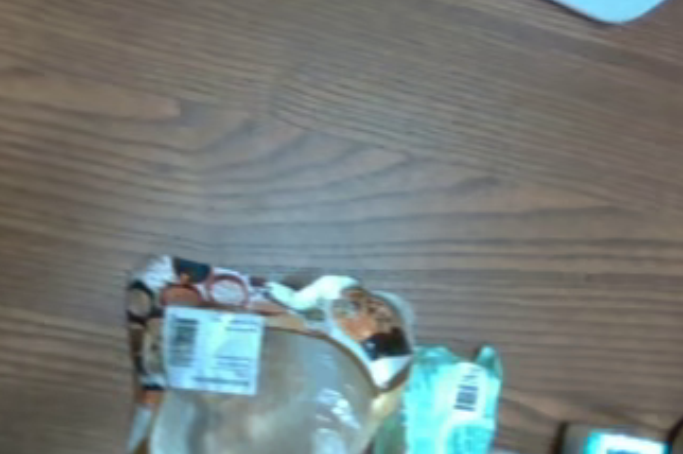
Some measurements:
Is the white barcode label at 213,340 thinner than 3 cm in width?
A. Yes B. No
B

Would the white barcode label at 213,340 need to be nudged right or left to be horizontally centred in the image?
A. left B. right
B

